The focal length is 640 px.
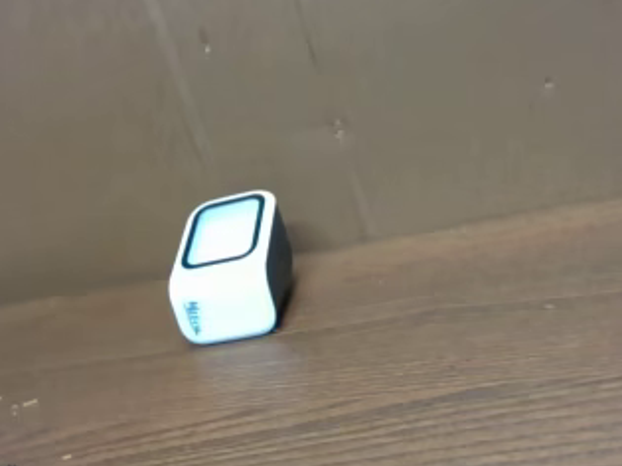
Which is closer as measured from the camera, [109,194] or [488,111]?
[488,111]

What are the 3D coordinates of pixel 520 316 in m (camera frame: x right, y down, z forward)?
(0.152, 0.061, 0.455)

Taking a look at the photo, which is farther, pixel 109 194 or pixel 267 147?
pixel 109 194

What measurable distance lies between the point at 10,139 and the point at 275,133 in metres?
0.32

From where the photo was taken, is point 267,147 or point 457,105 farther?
point 267,147

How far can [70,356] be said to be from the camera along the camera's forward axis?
2.043ft

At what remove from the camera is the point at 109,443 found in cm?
46.4

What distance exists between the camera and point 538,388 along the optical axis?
379mm

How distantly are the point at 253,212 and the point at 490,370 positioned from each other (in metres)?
0.27

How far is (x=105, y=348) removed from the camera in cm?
61.7

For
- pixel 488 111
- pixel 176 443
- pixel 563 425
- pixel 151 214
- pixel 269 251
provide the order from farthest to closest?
pixel 151 214, pixel 488 111, pixel 269 251, pixel 176 443, pixel 563 425

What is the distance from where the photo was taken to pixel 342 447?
0.38 m

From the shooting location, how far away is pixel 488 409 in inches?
14.71

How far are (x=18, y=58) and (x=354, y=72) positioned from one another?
362mm

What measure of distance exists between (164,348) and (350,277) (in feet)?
0.59

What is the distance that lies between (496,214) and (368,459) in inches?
13.35

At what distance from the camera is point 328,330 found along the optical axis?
1.709ft

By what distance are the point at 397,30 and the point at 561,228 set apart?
0.755ft

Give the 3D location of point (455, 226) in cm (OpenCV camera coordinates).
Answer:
(14.4, -0.6, 63.6)

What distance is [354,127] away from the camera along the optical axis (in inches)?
24.92

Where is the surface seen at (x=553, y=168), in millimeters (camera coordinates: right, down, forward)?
(229, -60, 598)

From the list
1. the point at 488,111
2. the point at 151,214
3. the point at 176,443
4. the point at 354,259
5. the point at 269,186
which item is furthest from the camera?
the point at 151,214

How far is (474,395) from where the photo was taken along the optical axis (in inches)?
15.31
